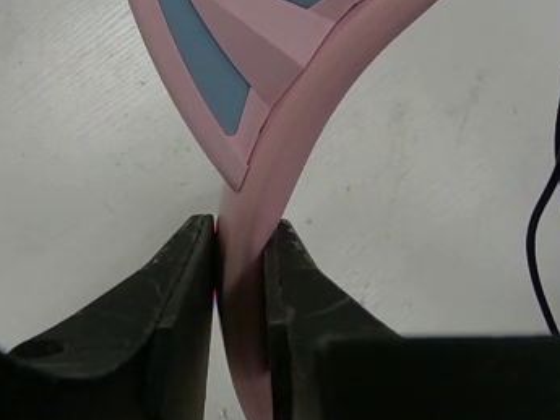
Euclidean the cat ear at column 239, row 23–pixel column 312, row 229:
296 mm
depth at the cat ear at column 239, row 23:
111 mm
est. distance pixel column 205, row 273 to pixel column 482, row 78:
360 mm
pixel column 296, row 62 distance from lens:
114 mm
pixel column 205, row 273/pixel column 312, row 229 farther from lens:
Pixel column 312, row 229
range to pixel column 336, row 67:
115 mm
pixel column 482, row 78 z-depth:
426 mm
